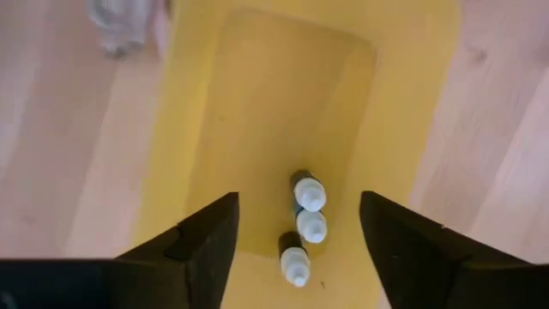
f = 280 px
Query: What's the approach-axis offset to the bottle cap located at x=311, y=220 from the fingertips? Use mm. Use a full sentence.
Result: Measured along the approach axis, the fingertips are short of the bottle cap located at x=311, y=220 by 45 millimetres.
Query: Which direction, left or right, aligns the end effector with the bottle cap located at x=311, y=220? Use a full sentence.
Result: To bring the tool in line with the bottle cap located at x=311, y=220, nudge it right.
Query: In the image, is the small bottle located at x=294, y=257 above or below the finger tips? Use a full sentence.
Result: The small bottle located at x=294, y=257 appears below the finger tips in the image.
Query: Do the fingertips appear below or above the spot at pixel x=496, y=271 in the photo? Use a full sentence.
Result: In the photo, the fingertips are above the spot at pixel x=496, y=271.
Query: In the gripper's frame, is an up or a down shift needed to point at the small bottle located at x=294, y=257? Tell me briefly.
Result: Shift down.
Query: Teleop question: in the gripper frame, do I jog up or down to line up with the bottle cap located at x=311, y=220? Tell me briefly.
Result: Move down.
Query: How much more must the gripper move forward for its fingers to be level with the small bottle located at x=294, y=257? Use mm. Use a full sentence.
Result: The gripper's remaining advance to be level with the small bottle located at x=294, y=257 is 43 millimetres.
